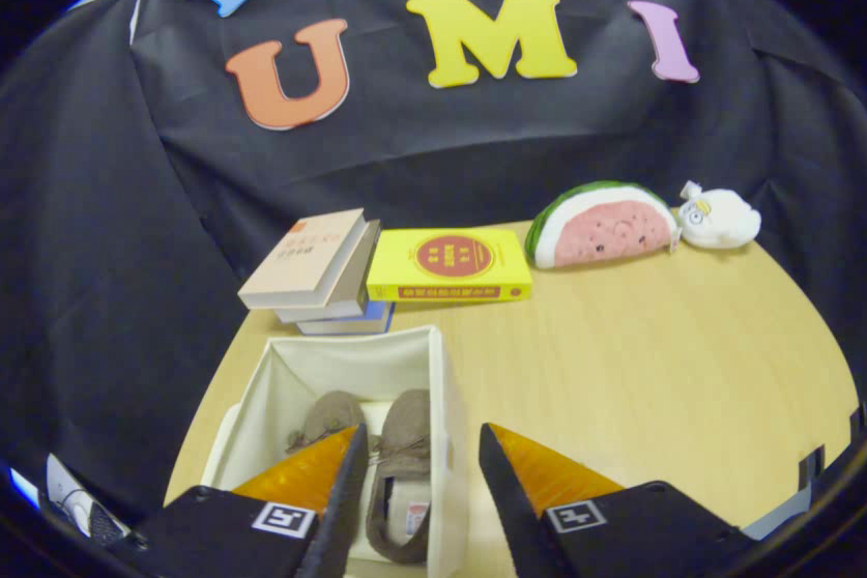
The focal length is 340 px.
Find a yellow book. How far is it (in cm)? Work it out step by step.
Position in the image: (449, 264)
Edge pixels: (370, 265), (526, 264)
Size in the image = √((526 − 370)² + (265 − 264)²) = 156 px
True size ≈ 26.2 cm
Distance from the camera = focal length × true size ÷ size in the image = 340 × 26.2 ÷ 156 = 57.1 cm
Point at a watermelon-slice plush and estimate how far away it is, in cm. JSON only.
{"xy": [601, 225], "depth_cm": 50.7}
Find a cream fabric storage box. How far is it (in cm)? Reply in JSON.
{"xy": [437, 391], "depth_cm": 24.1}
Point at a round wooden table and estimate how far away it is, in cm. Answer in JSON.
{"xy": [671, 401], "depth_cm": 31.4}
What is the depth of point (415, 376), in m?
0.329
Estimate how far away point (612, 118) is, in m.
0.638
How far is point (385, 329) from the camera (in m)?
0.529
